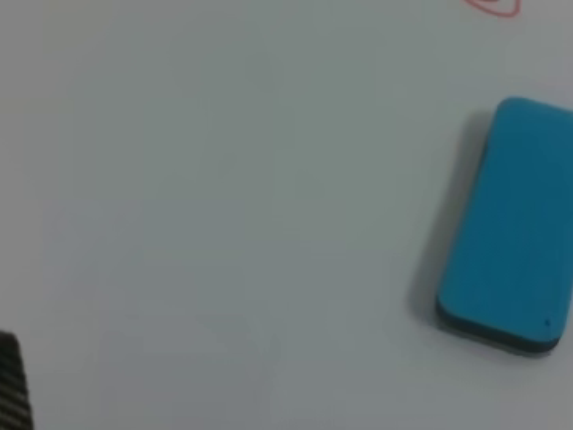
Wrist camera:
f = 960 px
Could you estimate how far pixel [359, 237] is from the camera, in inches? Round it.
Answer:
16 inches
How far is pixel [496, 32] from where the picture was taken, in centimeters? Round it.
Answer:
45 centimeters
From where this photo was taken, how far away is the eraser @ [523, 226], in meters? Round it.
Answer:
0.39 meters
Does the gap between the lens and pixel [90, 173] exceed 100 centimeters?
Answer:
No
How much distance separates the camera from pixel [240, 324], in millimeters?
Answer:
392 millimeters
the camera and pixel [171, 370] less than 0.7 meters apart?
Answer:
Yes
